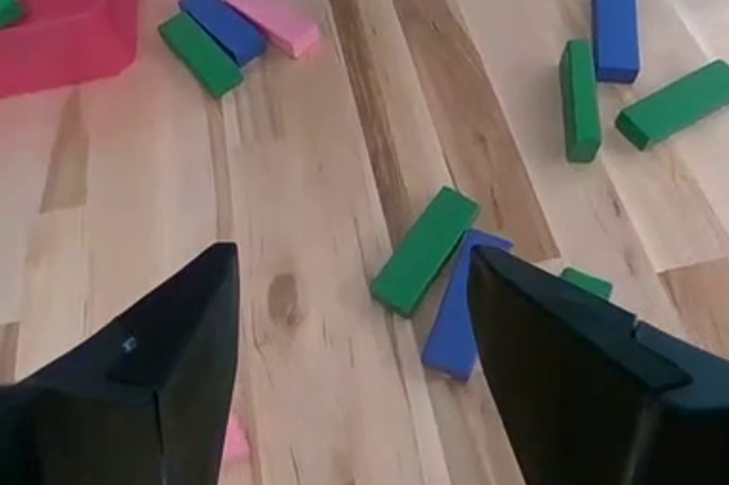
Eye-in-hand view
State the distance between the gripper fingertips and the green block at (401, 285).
0.220 metres
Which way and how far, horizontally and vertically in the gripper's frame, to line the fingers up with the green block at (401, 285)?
right: 0.034 metres, down: 0.117 metres
